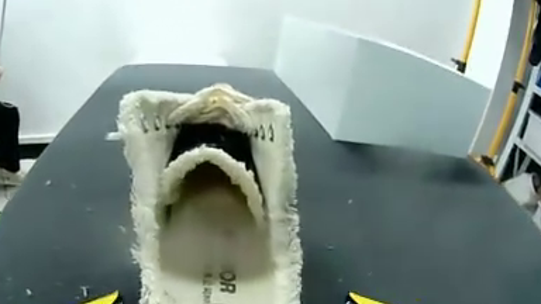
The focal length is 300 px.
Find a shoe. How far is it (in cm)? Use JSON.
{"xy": [209, 154], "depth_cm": 14.6}
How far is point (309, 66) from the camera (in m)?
0.447
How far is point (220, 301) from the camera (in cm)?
14.3
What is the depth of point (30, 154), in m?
1.603
